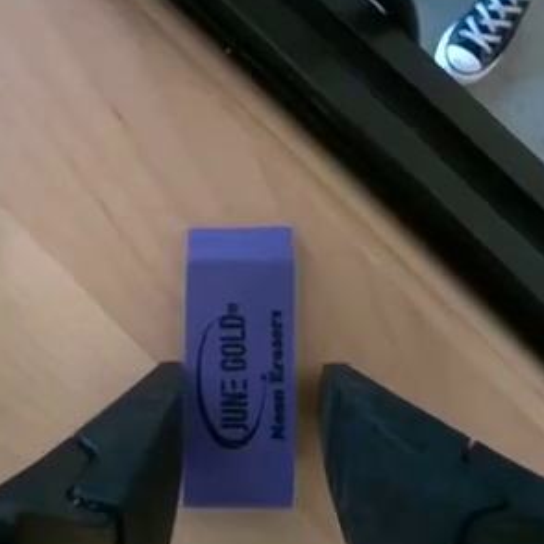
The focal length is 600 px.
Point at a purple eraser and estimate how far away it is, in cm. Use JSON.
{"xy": [239, 293], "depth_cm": 9.1}
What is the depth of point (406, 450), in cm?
7.3
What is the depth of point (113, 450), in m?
0.070
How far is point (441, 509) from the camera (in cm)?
6.5
